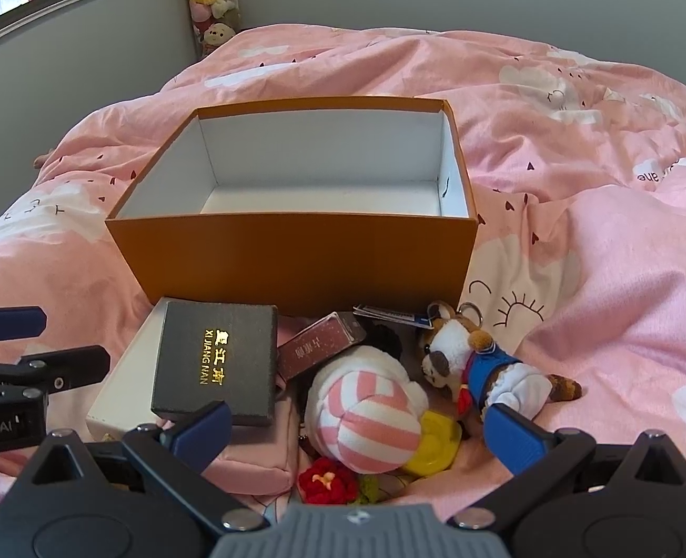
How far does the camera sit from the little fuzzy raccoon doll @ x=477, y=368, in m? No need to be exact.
0.25
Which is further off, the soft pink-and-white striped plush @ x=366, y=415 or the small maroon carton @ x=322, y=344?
small maroon carton
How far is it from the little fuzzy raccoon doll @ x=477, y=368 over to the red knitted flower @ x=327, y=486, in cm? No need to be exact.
13
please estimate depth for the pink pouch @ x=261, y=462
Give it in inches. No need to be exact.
9
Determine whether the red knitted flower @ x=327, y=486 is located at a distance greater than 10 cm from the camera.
yes
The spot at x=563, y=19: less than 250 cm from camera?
yes
